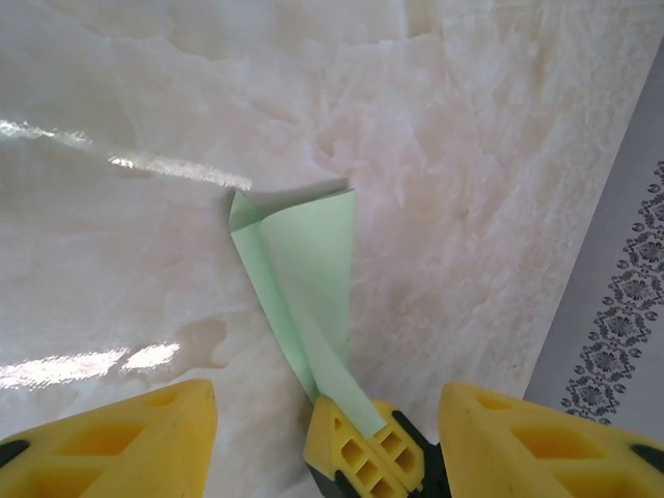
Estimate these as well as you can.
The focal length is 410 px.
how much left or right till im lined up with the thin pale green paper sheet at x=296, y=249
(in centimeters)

1.5 centimeters left, more or less.

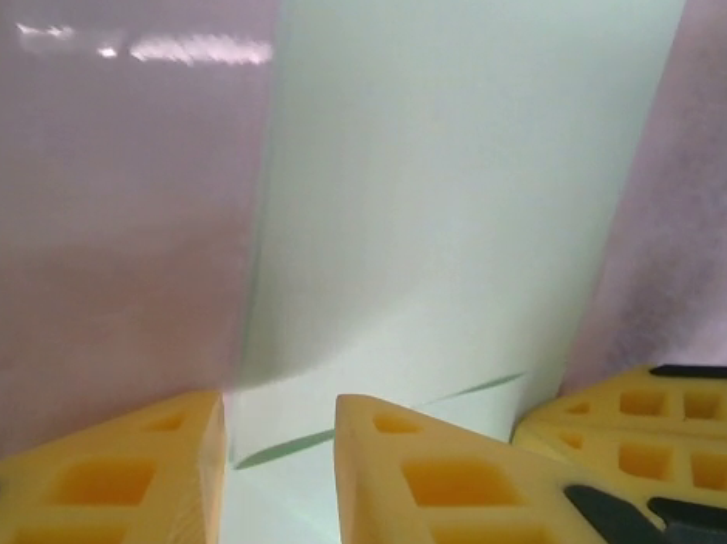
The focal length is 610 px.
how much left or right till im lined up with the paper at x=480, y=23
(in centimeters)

3.3 centimeters right, more or less.

